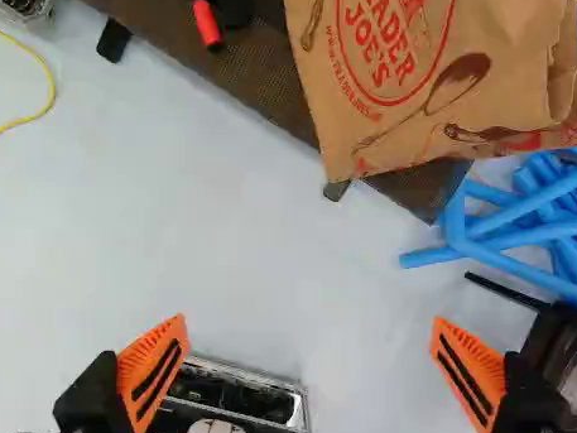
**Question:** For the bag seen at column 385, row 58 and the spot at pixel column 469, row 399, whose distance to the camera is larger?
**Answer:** the bag seen at column 385, row 58

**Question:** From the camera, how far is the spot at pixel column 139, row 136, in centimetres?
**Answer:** around 114.4 centimetres

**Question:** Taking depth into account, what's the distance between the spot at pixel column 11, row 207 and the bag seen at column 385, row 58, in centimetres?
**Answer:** around 135.3 centimetres

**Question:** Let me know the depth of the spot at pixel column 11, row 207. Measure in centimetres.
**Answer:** around 114.3 centimetres

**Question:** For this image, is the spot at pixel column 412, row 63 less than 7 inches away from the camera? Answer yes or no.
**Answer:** no

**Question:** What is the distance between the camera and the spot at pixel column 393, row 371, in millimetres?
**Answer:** around 1169 millimetres

